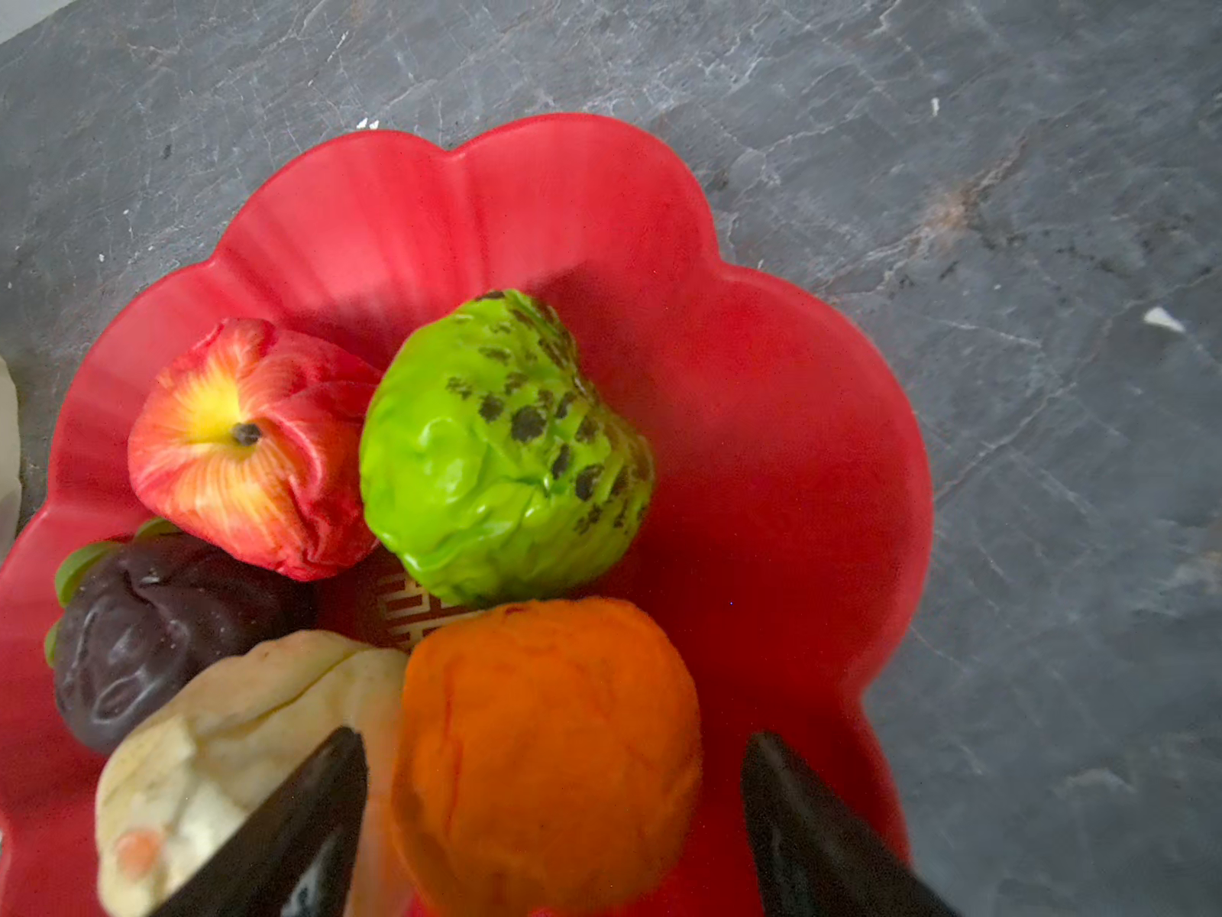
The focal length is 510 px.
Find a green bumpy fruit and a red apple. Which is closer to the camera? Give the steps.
Green bumpy fruit: pixel (503, 469), depth ≈ 10.1 cm
Red apple: pixel (244, 437), depth ≈ 12.4 cm
Comparison: 10.1 < 12.4
Answer: green bumpy fruit
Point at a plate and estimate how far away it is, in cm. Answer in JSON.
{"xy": [773, 565], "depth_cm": 11.6}
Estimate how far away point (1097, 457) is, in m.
0.130
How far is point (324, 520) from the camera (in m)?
0.131
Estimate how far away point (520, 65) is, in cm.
22.2
